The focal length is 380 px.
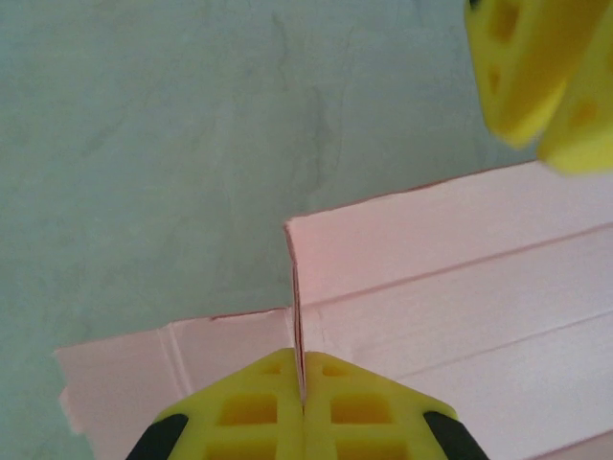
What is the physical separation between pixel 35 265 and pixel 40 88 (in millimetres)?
152

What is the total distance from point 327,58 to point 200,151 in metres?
0.128

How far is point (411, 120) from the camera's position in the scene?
26.5 centimetres

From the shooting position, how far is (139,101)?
0.276 m

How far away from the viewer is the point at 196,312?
7.92 inches

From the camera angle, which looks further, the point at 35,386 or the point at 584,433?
the point at 35,386

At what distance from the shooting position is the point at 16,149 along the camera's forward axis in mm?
255

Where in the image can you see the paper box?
(461, 287)

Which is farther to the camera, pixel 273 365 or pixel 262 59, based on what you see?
pixel 262 59

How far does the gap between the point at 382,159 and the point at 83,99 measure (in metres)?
0.223

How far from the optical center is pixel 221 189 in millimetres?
239

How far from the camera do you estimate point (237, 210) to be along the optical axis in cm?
23.1

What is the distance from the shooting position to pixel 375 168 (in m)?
0.246

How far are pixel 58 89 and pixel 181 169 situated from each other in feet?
0.425

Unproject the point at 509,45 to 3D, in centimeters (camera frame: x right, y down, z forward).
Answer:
(5.1, -4.6, 9.2)

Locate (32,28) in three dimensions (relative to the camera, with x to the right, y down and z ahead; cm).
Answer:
(-22.8, -17.2, 31.6)

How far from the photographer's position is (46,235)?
0.224 m

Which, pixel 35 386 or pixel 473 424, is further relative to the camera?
pixel 35 386
